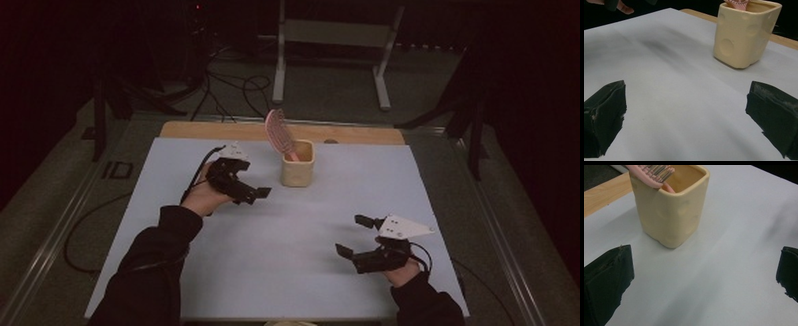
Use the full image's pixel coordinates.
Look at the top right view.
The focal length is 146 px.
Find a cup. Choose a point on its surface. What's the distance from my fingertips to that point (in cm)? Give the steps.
Where the fingertips would meet: pixel (682, 88), depth ≈ 11.2 cm
Cup: pixel (744, 34), depth ≈ 23.7 cm
Forward = object depth − fingertip depth = 23.7 − 11.2 = 12.5 cm
Right of the fingertips ≈ 11.2 cm
Down from the fingertips ≈ -8.1 cm
Straight-line distance = √(forward² + right² + down²) = √(12.5² + 11.2² + (-8.1)²) = 18.6 cm
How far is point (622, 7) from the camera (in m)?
0.338
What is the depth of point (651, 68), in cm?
31.0
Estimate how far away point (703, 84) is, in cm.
26.4
